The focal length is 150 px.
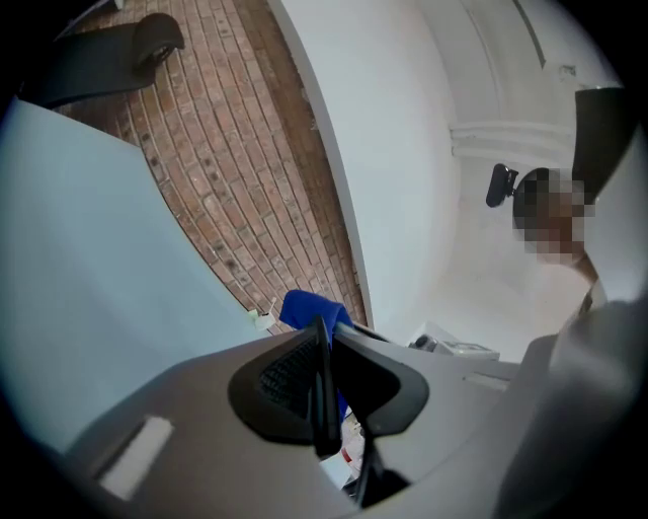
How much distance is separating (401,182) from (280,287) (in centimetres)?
88.4

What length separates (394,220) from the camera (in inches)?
32.95

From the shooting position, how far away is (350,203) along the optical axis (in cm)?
66.3

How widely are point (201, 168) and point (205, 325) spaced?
1.749 ft

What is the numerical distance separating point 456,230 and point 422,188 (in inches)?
49.20

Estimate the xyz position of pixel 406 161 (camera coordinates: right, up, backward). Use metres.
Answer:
(0.474, 0.550, -0.725)

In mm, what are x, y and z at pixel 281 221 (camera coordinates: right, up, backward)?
(-186, 164, -664)

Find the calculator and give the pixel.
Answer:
(324, 396)

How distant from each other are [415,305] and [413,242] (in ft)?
3.038

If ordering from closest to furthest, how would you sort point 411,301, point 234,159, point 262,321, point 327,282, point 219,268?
1. point 234,159
2. point 219,268
3. point 262,321
4. point 327,282
5. point 411,301

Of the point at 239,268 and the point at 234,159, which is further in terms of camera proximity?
the point at 239,268

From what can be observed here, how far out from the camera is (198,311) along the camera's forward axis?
34.7 centimetres

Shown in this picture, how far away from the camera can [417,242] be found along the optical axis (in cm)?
108.0

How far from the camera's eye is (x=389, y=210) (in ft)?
2.569

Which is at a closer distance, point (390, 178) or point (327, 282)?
point (390, 178)

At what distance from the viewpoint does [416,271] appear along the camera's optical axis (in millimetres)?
1237

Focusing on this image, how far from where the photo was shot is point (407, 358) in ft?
0.201

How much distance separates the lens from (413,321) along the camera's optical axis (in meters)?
1.622
